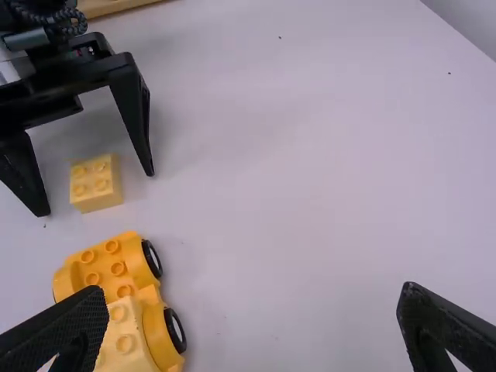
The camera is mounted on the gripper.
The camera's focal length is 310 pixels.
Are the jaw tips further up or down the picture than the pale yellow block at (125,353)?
In the picture, the jaw tips appear further up.
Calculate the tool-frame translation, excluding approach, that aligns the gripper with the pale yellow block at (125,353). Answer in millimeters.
Go 64 mm to the left and 69 mm down.
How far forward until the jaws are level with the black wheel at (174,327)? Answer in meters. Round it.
About 0.05 m, forward only.
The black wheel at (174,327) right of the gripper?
No.
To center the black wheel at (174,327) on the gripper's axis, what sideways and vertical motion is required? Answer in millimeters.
To center the black wheel at (174,327) on the tool axis, the gripper moves 44 mm to the left and 74 mm down.
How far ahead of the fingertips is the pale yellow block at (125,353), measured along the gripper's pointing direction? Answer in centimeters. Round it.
It's 3 cm.
